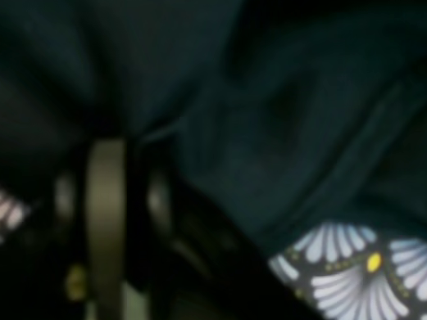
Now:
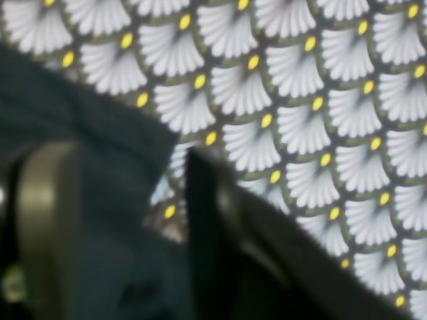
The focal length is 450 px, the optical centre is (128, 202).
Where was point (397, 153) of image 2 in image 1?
out of view
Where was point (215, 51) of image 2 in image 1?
out of view
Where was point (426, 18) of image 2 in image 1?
out of view
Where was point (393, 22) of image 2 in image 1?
out of view
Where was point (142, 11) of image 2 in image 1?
out of view
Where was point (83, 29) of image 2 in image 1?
out of view
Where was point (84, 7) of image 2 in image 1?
out of view
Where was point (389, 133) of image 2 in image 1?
out of view
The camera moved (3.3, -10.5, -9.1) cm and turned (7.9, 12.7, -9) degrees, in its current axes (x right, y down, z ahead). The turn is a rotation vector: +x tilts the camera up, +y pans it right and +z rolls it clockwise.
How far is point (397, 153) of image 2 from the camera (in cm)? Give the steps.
In image 1: out of view, so can't triangulate
Depth ≈ 22.4 cm
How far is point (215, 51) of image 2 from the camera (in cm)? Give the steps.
In image 1: out of view, so can't triangulate
Depth ≈ 20.5 cm
